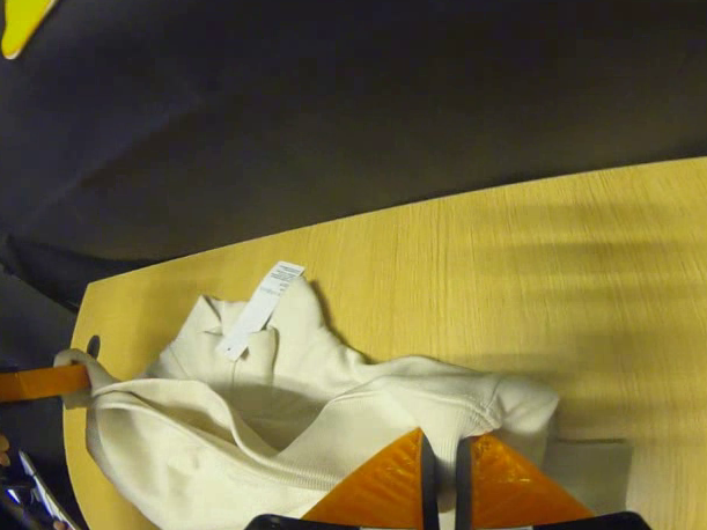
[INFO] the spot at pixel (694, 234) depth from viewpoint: 16.9 centimeters
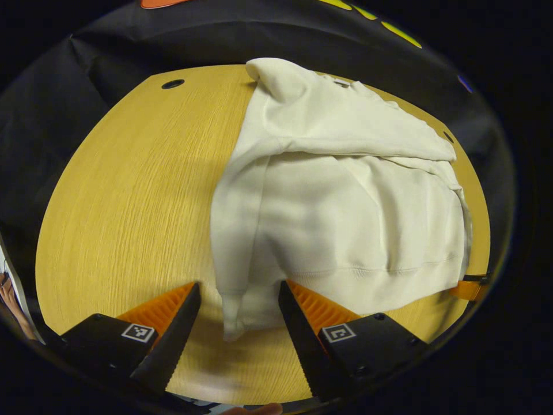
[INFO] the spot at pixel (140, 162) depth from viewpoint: 17.3 centimeters
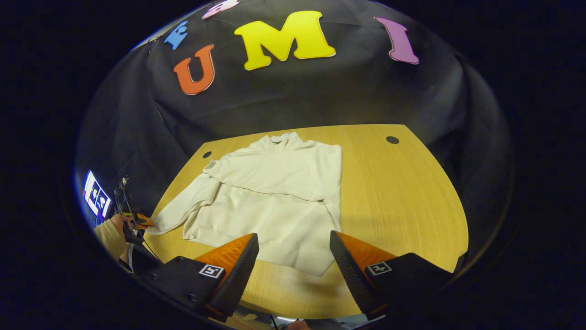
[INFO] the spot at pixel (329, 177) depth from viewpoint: 38.7 centimeters
